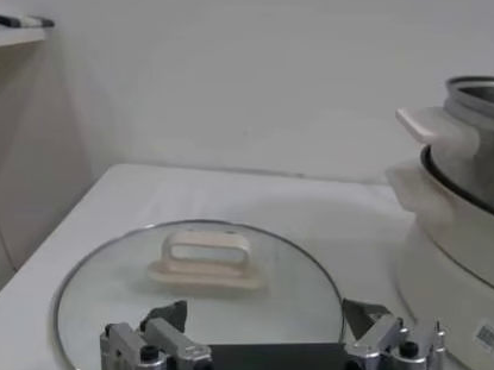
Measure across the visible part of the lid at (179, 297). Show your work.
Physical size ≈ 28.5 cm
Edges: (52, 326), (322, 266)
Apparent size = √((322 − 52)² + (326 − 266)²) = 277 px
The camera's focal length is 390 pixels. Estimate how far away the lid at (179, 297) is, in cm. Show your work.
Distance from the camera = focal length × physical size / apparent size = 390 × 28.5 / 277 = 40.1 cm
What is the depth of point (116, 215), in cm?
52.8
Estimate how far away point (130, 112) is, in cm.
65.9
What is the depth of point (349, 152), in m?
0.68
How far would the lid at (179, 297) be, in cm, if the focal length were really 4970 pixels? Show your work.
Distance from the camera = focal length × physical size / apparent size = 4970 × 28.5 / 277 = 511.4 cm
